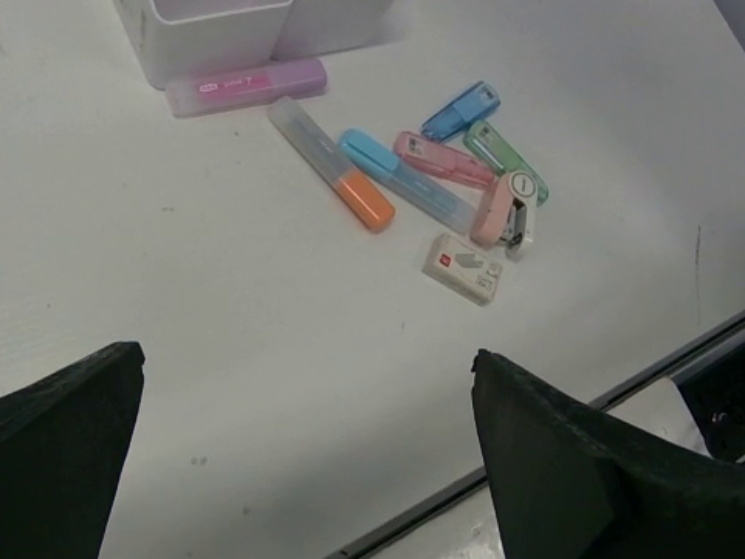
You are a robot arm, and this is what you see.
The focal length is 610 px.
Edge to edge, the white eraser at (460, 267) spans 0.03 metres.
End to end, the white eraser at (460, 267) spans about 0.05 metres.
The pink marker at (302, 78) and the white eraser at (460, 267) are 0.18 metres apart.
